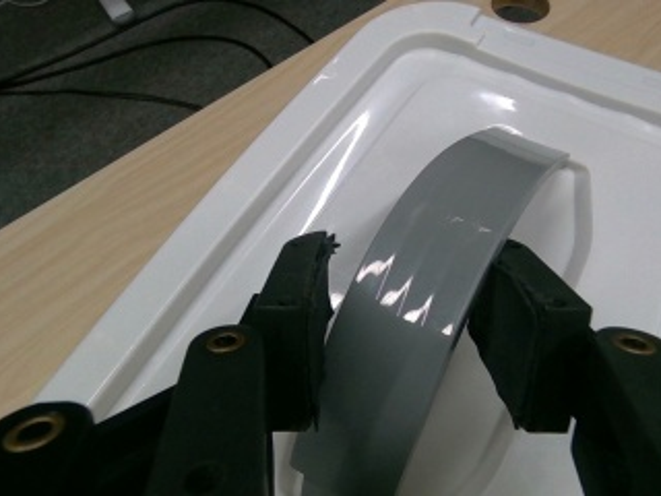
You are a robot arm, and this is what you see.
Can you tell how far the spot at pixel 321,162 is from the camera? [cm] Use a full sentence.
Looking through the camera, the spot at pixel 321,162 is about 28.5 cm away.
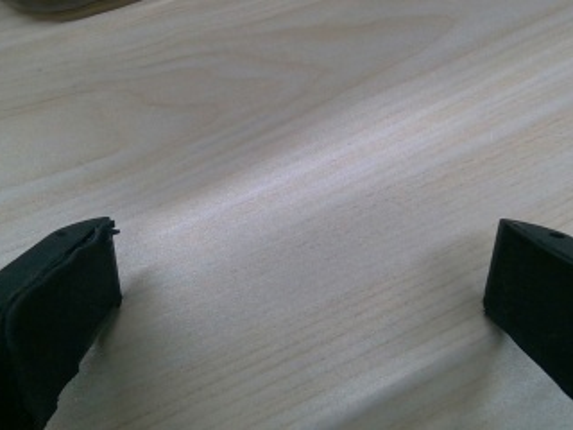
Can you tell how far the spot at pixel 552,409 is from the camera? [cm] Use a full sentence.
Looking through the camera, the spot at pixel 552,409 is about 9.0 cm away.
